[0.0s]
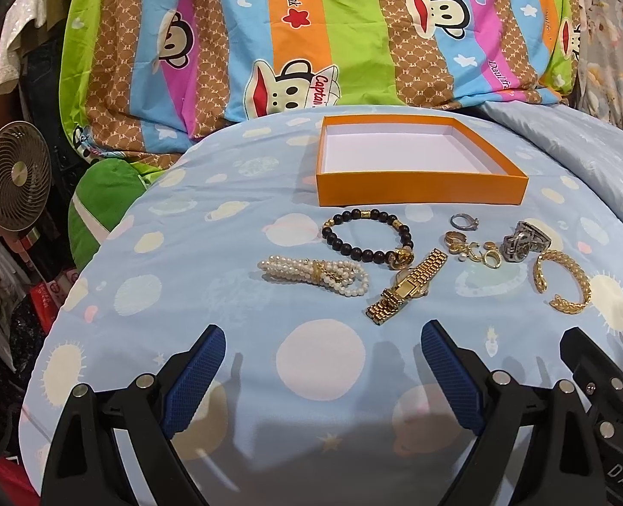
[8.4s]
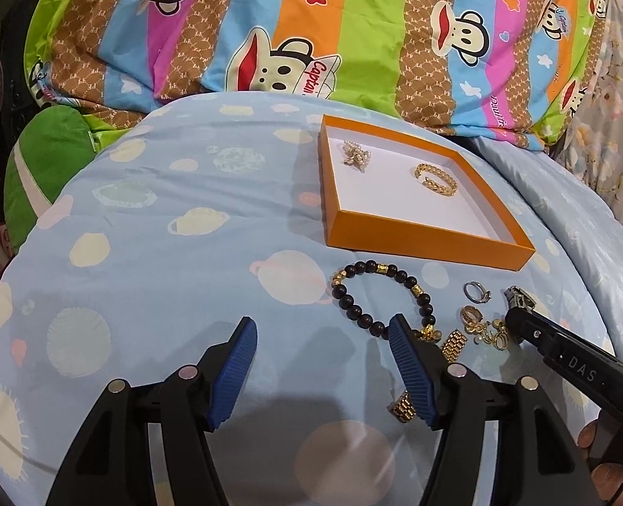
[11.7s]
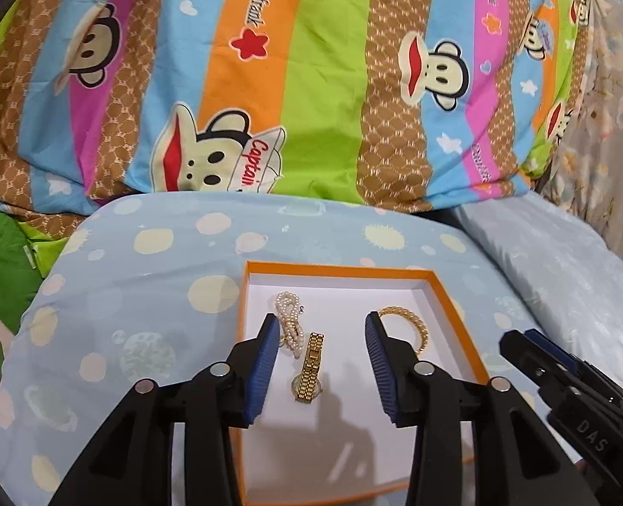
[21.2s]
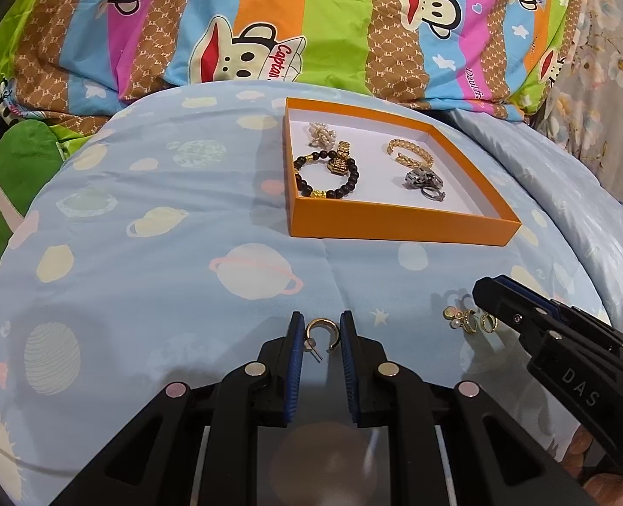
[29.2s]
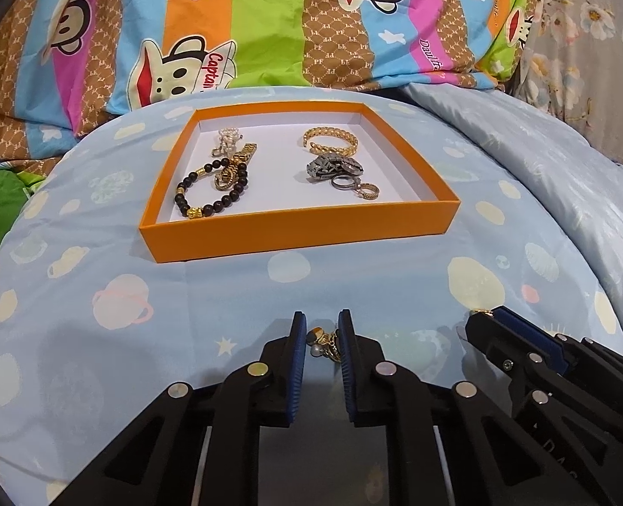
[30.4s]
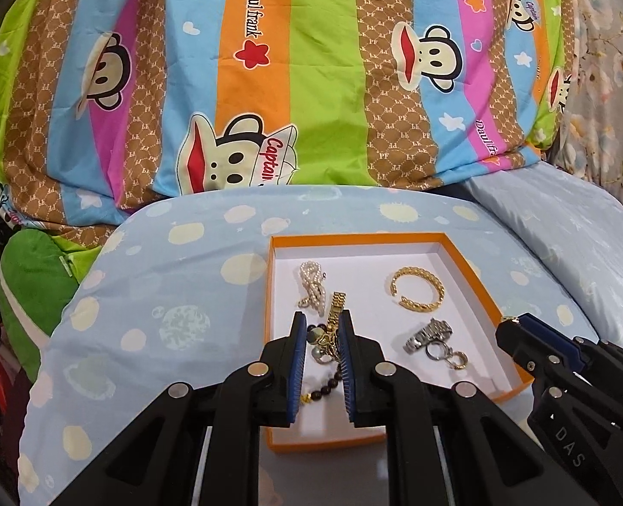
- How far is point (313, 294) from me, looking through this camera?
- 24.2 cm
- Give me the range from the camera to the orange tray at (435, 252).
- 30.2 cm
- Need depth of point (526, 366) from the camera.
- 9.6 cm
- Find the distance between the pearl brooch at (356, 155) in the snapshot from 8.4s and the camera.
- 27.8 cm
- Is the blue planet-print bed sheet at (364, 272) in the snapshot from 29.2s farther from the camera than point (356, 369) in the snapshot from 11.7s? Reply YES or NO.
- NO
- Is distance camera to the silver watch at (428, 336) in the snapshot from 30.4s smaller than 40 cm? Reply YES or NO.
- YES
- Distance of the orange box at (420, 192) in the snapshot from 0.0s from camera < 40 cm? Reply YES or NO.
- YES
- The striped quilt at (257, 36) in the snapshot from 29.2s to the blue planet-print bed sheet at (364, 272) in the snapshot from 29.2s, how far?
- 48.6 cm
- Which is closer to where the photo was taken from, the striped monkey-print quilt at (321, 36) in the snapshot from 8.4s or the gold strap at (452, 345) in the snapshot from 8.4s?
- The gold strap
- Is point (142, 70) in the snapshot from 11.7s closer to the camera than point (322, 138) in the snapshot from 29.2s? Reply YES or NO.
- NO
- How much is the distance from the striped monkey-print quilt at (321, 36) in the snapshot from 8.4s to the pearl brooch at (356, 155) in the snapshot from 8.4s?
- 34.0 cm
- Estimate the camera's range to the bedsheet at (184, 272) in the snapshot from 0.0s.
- 19.1 cm
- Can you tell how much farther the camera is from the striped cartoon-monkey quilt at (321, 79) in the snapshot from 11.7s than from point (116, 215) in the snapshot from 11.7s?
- 8.6 cm
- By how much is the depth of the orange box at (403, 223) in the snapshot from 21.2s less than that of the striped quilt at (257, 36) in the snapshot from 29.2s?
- 19.7 cm
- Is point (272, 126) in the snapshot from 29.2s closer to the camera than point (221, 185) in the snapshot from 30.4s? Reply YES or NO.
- YES
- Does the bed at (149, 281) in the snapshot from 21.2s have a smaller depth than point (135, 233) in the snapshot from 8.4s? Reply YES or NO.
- YES
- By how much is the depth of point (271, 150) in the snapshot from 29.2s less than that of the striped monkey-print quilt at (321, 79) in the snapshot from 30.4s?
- 17.0 cm
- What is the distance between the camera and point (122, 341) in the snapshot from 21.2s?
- 10.4 cm
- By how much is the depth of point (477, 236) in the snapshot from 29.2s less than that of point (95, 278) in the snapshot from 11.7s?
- 2.9 cm
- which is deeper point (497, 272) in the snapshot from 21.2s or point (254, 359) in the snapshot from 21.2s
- Point (497, 272) in the snapshot from 21.2s
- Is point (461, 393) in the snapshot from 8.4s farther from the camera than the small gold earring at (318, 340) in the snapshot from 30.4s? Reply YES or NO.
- NO
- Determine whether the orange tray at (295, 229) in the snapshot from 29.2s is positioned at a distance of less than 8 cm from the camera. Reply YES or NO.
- NO
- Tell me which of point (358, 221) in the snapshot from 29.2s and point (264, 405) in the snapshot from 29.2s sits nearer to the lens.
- Point (264, 405) in the snapshot from 29.2s
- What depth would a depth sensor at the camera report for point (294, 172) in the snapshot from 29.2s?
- 22.0 cm
